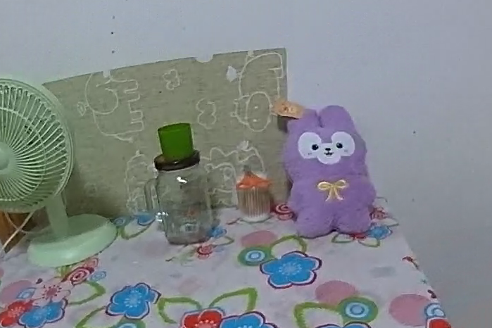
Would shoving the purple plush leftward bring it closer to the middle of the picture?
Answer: yes
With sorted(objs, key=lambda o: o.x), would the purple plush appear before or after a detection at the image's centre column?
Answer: after
